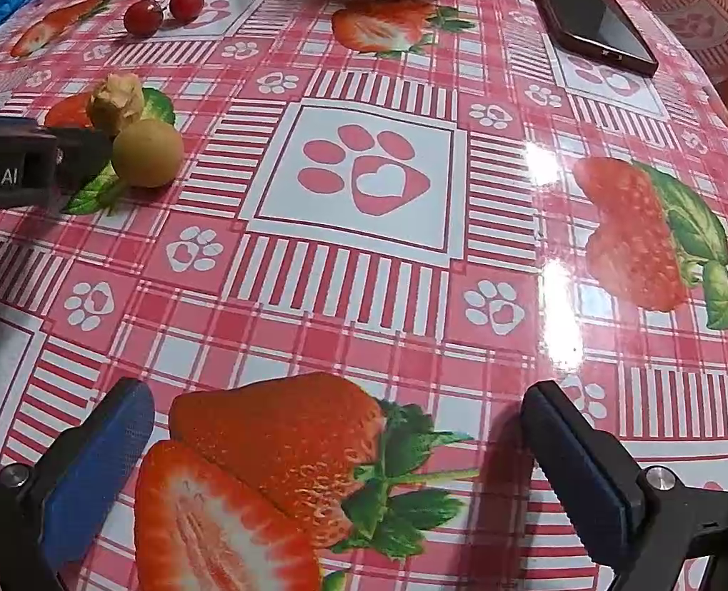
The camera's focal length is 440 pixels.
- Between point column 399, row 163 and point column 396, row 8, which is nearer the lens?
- Between point column 396, row 8 and point column 399, row 163, the lens is nearest to point column 399, row 163.
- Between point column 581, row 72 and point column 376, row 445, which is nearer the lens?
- Between point column 376, row 445 and point column 581, row 72, the lens is nearest to point column 376, row 445.
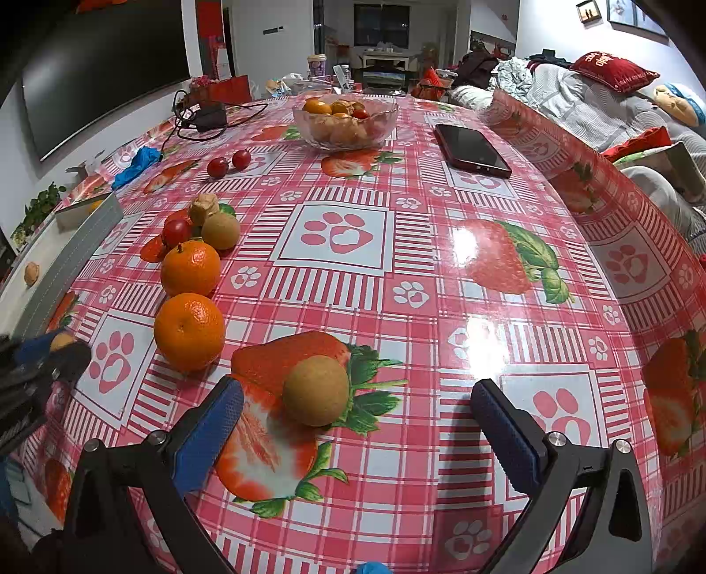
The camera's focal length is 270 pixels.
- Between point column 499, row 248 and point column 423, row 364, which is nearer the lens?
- Between point column 423, row 364 and point column 499, row 248, the lens is nearest to point column 423, row 364.
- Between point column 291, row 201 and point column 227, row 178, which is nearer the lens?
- Between point column 227, row 178 and point column 291, row 201, the lens is nearest to point column 291, row 201.
